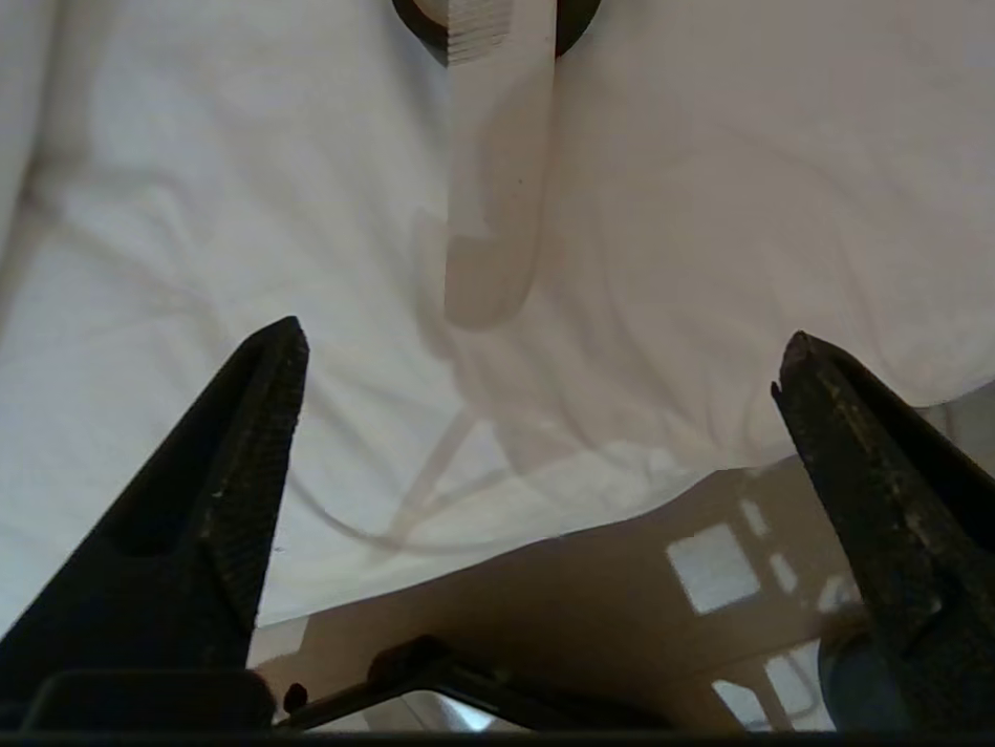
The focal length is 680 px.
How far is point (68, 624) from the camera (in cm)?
6.7
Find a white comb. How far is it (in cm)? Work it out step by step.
Position in the image: (499, 43)
Opposite edges: (451, 163), (546, 164)
Size in pixels = √((546 − 451)² + (164 − 163)²) = 95 px
Real size ≈ 2.4 cm
Depth = focal length × real size ÷ size in pixels = 680 × 2.4 ÷ 95 = 17.2 cm
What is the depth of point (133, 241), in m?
0.222
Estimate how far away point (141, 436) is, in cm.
22.6
